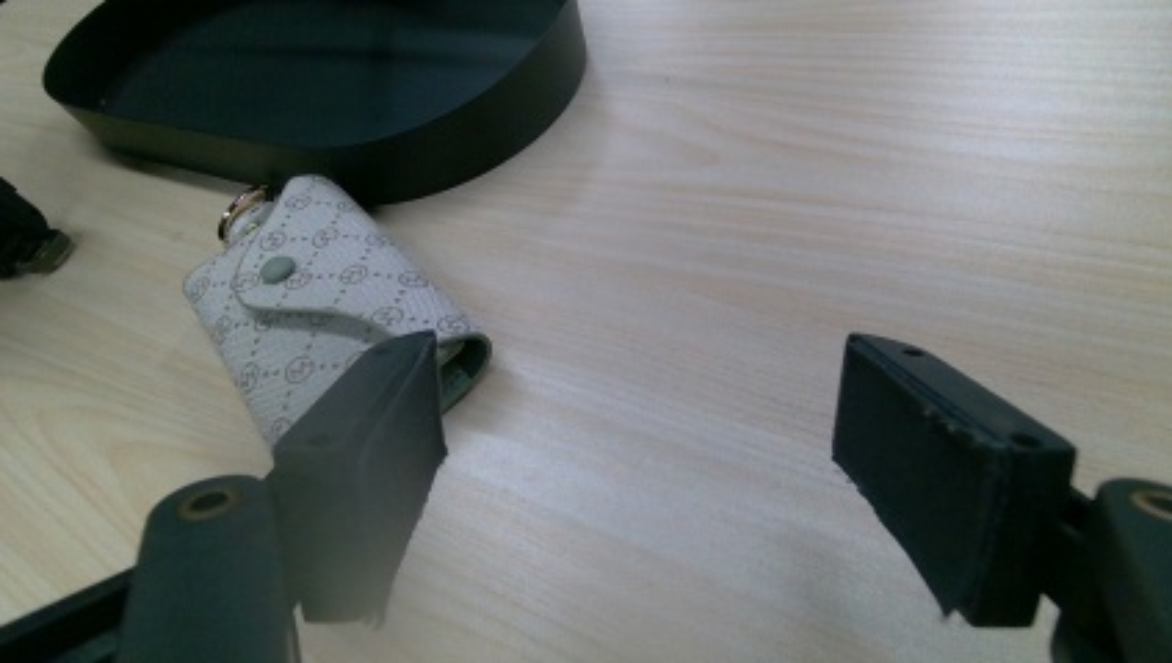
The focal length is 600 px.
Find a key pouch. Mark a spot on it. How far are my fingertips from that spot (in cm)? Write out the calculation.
Where the fingertips would meet: at (632, 365), depth ~ 11.2 cm
Key pouch: at (310, 288), depth ~ 17.6 cm
Ahead = object depth - fingertip depth = 17.6 - 11.2 = 6.4 cm
Right of the fingertips ~ -8.9 cm
Down from the fingertips ~ -1.9 cm
Distance = sqrt(ahead**2 + right**2 + down**2) = sqrt(6.4**2 + (-8.9)**2 + (-1.9)**2) = 11.1 cm
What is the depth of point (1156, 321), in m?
0.149
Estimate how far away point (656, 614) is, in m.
0.135
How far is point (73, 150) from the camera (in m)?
0.311
